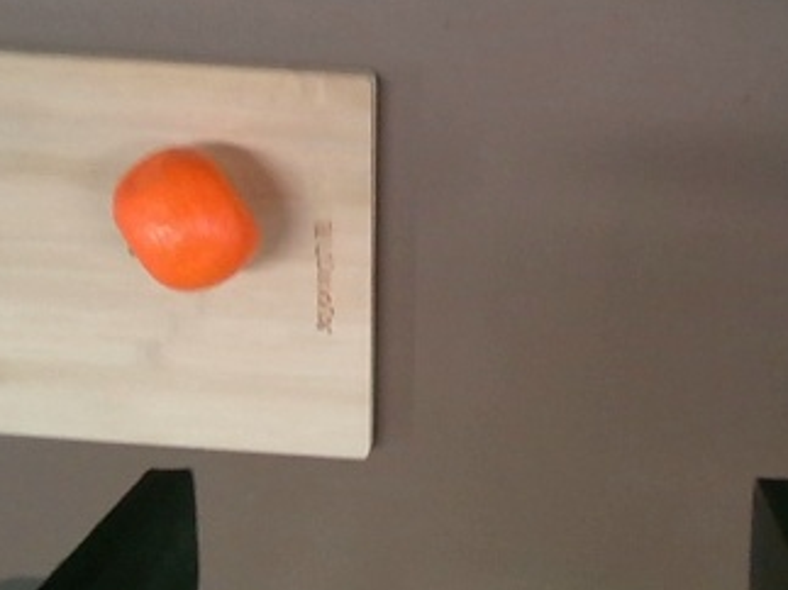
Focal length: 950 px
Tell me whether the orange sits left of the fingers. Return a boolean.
true

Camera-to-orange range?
45.7 cm

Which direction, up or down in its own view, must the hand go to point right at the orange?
up

